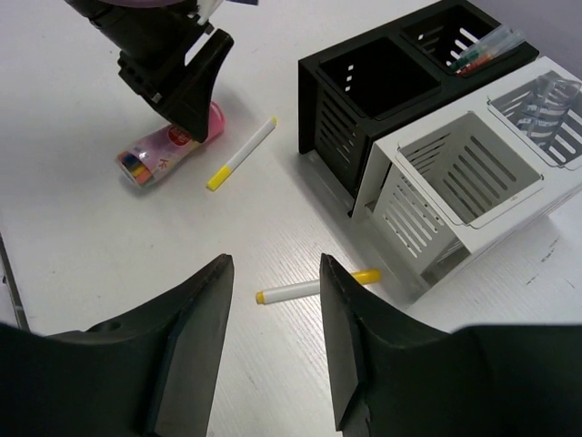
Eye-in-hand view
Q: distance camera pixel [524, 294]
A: 345 millimetres
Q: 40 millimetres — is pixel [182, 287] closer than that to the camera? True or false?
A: false
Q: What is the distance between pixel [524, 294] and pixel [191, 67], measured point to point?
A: 388 millimetres
